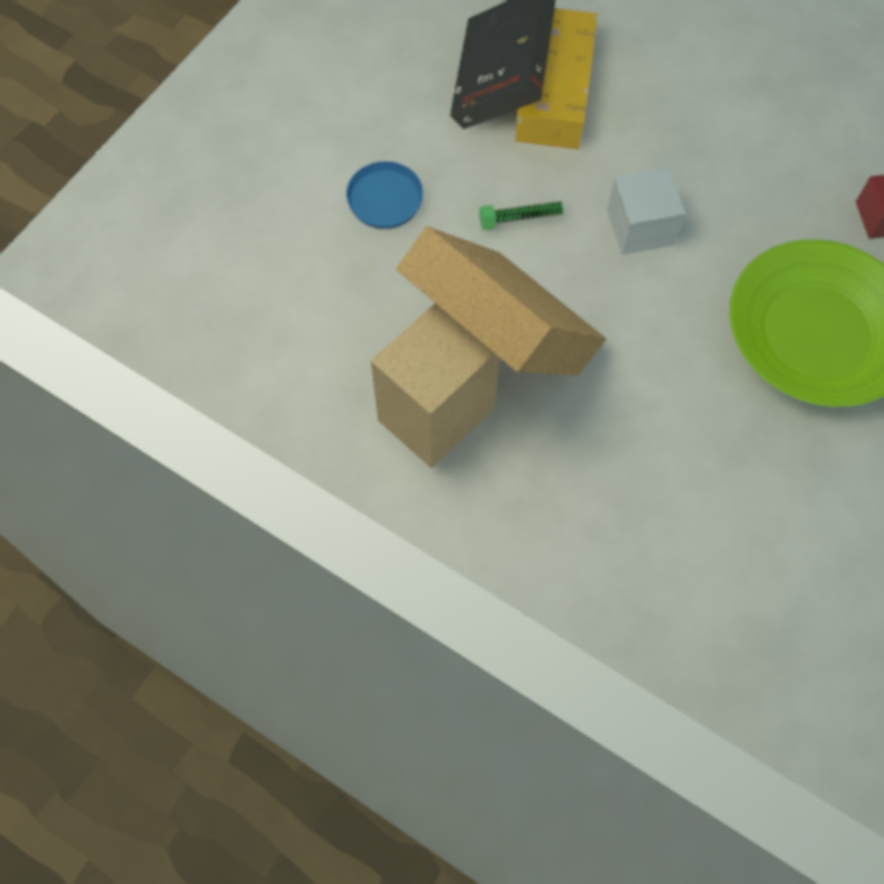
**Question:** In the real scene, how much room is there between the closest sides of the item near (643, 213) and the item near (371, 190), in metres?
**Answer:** roughly 0.149 metres

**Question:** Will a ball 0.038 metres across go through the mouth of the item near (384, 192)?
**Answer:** yes

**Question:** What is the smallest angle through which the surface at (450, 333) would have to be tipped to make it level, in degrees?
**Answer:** roughly 0°

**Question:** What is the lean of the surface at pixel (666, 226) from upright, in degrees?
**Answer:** roughly 0°

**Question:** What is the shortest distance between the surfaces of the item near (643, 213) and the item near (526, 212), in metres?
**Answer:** roughly 0.038 metres

